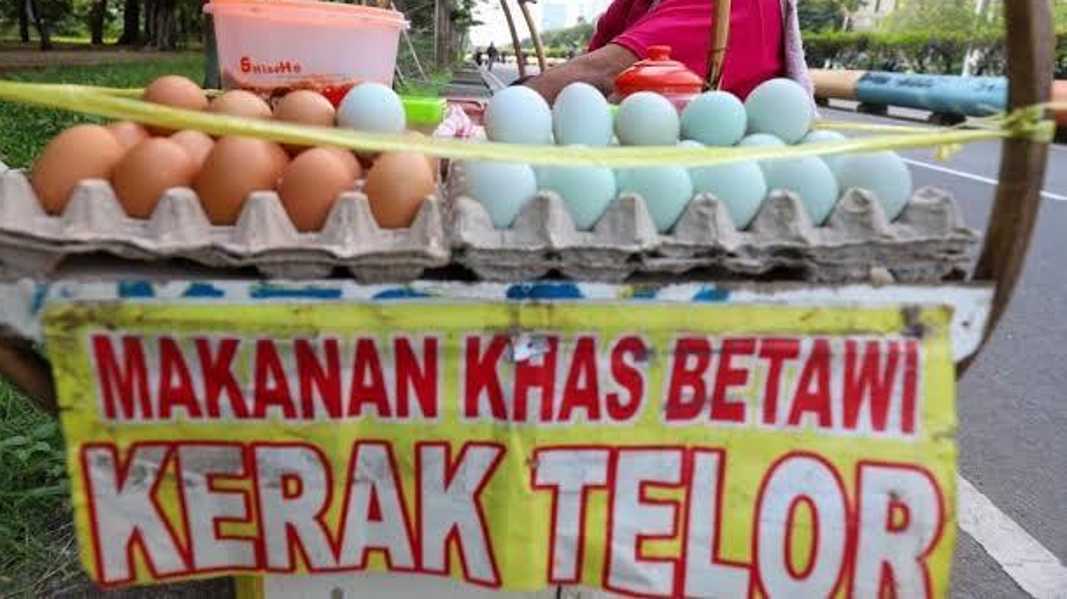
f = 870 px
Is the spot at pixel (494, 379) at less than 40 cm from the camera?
no
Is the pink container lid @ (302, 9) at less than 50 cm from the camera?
no
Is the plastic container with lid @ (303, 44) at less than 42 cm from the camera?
no
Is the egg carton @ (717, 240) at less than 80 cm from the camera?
yes
